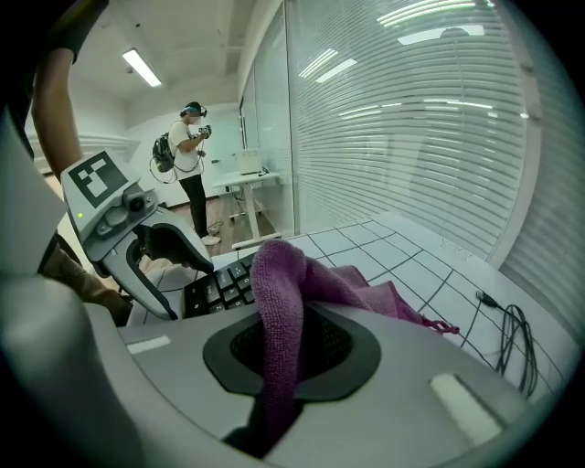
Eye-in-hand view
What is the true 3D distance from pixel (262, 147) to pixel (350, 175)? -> ~1478 mm
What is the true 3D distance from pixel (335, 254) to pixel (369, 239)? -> ~90 mm
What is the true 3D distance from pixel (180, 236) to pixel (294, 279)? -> ~156 mm
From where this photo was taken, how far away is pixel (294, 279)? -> ~82 mm
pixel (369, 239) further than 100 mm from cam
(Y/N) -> Y
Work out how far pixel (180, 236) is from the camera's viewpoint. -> ~144 mm
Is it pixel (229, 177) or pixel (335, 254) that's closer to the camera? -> pixel (335, 254)
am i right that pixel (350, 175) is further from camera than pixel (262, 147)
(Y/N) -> N
